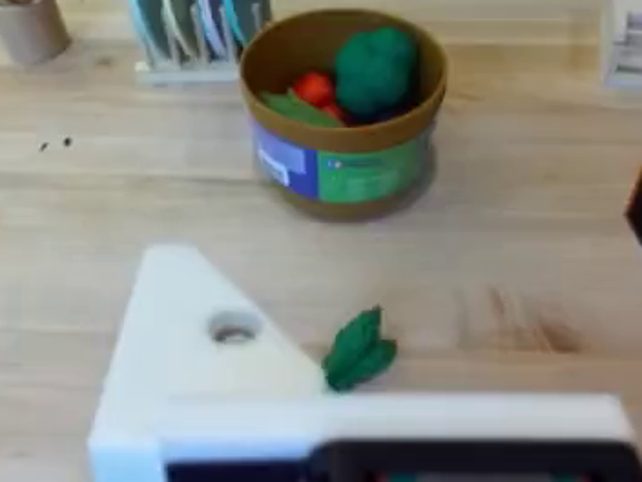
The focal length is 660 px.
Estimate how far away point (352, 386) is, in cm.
38.2
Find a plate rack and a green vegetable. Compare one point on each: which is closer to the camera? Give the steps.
Plate rack: pixel (188, 72), depth ≈ 59.0 cm
Green vegetable: pixel (358, 349), depth ≈ 37.5 cm
Depths: 37.5 < 59.0
Closer: green vegetable
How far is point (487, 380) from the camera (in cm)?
38.5
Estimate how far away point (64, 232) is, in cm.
47.7
